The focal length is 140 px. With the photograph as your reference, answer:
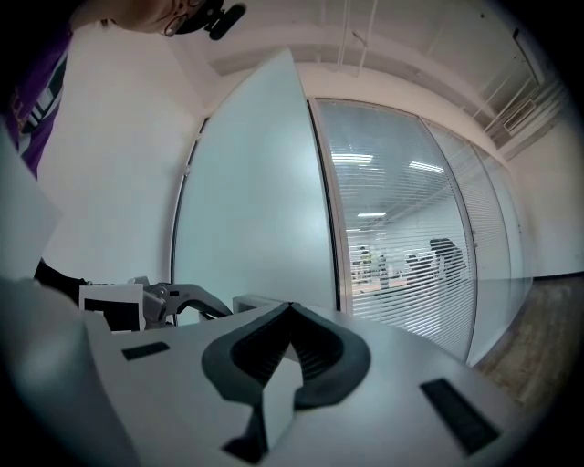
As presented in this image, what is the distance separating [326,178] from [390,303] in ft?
2.309

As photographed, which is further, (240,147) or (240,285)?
(240,147)

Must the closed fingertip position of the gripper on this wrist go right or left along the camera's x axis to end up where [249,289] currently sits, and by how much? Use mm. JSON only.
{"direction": "left", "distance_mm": 190}

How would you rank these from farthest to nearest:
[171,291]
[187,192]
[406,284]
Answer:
[187,192] → [406,284] → [171,291]

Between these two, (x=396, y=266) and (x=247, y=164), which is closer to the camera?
(x=396, y=266)

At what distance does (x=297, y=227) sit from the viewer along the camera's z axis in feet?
2.124

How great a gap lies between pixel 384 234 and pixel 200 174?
3.736 feet

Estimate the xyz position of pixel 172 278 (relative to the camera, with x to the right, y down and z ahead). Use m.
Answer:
(-0.678, 0.243, 0.624)

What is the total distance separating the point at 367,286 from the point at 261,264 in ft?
1.643

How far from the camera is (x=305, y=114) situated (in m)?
0.824

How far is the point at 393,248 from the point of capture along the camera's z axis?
59.5cm

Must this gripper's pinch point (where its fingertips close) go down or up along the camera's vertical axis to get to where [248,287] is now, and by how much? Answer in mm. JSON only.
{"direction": "down", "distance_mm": 188}

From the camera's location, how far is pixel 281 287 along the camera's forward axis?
59.7 centimetres

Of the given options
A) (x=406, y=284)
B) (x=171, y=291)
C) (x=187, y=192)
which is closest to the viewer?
(x=171, y=291)

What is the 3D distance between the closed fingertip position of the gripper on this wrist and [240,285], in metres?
0.584

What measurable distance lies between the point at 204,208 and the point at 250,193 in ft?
0.929

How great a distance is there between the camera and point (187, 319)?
1.878 feet

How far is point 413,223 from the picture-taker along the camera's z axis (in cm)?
61.6

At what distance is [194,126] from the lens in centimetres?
81.3

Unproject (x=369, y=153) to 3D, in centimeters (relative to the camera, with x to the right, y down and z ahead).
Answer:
(47.5, -50.8, 71.0)

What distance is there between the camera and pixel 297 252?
62.6cm

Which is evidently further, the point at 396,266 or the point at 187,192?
the point at 187,192

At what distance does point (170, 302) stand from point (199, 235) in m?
0.652

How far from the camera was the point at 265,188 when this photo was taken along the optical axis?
2.298 feet

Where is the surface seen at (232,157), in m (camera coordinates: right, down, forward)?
(-0.378, -0.500, 0.765)

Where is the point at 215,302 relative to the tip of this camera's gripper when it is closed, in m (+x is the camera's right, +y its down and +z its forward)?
(-0.110, 0.049, 0.078)

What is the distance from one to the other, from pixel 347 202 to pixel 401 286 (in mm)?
502
